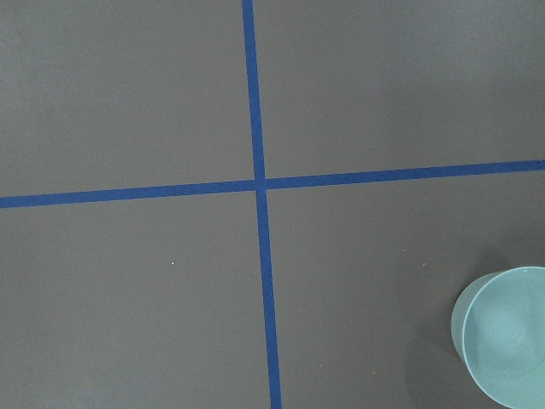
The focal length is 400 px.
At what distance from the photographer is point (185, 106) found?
376 mm

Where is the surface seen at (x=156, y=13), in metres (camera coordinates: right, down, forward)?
(-0.111, -0.185, 0.378)

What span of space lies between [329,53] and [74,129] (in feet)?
0.832

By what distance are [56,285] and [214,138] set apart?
0.202 metres

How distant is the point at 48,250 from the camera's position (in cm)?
37.0

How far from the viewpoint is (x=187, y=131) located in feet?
1.233

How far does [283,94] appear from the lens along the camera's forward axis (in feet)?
1.241

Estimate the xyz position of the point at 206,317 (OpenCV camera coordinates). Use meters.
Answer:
(-0.062, 0.105, 0.372)

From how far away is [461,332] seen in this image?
337mm

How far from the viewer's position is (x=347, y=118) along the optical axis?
0.379 meters

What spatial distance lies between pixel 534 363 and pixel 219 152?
352 millimetres

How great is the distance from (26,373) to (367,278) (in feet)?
1.089

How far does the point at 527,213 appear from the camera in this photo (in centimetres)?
38.1

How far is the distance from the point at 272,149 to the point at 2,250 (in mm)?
271

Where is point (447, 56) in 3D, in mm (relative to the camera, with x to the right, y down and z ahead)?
(169, -145, 382)

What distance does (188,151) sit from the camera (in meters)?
0.375

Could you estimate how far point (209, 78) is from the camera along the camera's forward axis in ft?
1.238

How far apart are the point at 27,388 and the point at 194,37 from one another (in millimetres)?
365
